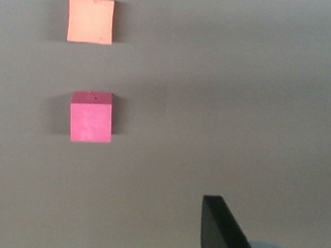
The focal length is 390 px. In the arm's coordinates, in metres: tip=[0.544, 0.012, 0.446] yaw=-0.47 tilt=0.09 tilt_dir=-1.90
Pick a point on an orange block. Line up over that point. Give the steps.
Orange block: at (91, 19)
Spot straight below the gripper: (101, 58)
Offset right in the image ≈ -0.011 m
Offset up in the image ≈ 0.064 m
Image right, in the arm's axes = (cos(yaw), sin(yaw)) = (cos(-0.47), sin(-0.47)) = (0.892, -0.453)
Image up, in the arm's axes = (-sin(yaw), cos(yaw)) = (0.453, 0.892)
Move = offset right × image right + offset up × image up = -0.011 × (0.892, -0.453) + 0.064 × (0.453, 0.892) = (0.019, 0.062) m
Goal = tip + move = (0.544, 0.012) + (0.019, 0.062) = (0.563, 0.074) m
Distance to move = √(0.019² + 0.062²) = 0.065 m
Already lined up (within 0.02 m)? 0.065 ≥ 0.02, so no
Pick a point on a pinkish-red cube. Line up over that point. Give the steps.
Pinkish-red cube: at (91, 119)
Spot straight below the gripper: (101, 58)
Offset right in the image ≈ -0.015 m
Offset up in the image ≈ -0.081 m
Image right, in the arm's axes = (cos(yaw), sin(yaw)) = (cos(-0.47), sin(-0.47)) = (0.892, -0.453)
Image up, in the arm's axes = (-sin(yaw), cos(yaw)) = (0.453, 0.892)
Move = offset right × image right + offset up × image up = -0.015 × (0.892, -0.453) + (-0.081) × (0.453, 0.892) = (-0.050, -0.065) m
Goal = tip + move = (0.544, 0.012) + (-0.050, -0.065) = (0.494, -0.053) m
Distance to move = √((-0.050)² + (-0.065)²) = 0.082 m
Already lined up (within 0.02 m)? 0.082 ≥ 0.02, so no
